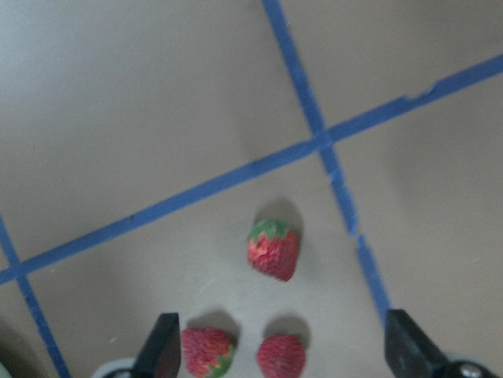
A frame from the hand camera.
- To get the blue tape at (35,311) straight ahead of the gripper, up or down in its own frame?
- down
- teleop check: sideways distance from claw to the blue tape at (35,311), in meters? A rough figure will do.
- 0.17 m left
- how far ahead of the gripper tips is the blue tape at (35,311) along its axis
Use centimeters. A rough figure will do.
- 10 cm
